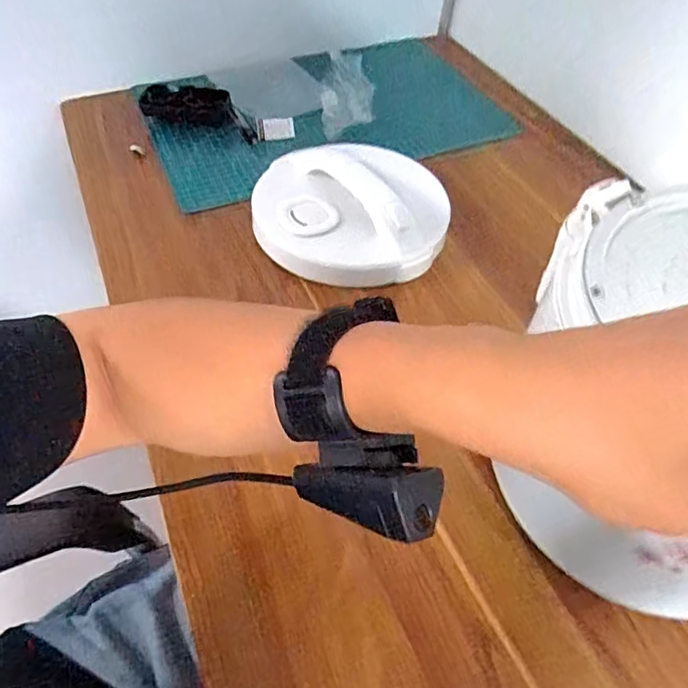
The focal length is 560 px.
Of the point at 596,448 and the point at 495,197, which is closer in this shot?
the point at 596,448

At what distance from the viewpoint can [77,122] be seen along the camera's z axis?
0.785m

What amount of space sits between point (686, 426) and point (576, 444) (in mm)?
31

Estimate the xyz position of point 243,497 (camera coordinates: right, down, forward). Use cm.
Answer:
(-6.9, 10.5, 38.3)

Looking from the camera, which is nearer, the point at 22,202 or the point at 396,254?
the point at 396,254

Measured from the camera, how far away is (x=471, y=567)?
14.33 inches

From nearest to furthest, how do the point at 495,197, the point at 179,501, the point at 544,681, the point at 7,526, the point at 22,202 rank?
the point at 544,681 < the point at 179,501 < the point at 7,526 < the point at 495,197 < the point at 22,202

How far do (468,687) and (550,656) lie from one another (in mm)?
55

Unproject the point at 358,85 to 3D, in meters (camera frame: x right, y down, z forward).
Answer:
(0.019, -0.334, 0.720)

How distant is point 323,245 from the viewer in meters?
0.530

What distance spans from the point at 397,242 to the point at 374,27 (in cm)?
49.2

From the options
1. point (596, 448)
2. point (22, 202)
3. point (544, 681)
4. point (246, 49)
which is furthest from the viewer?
point (22, 202)

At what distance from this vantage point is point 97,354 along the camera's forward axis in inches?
11.16

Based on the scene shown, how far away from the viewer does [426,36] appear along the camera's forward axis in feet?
2.945

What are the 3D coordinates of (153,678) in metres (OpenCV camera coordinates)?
(-0.149, 0.261, 0.436)

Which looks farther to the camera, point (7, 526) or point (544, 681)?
point (7, 526)

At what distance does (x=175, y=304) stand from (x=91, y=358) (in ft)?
0.165

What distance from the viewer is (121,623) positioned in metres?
0.457

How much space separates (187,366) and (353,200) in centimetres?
32.8

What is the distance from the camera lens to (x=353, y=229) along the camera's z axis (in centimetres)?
53.5

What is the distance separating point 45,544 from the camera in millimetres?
486

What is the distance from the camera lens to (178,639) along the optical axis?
450mm

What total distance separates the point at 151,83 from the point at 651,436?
78.4 centimetres
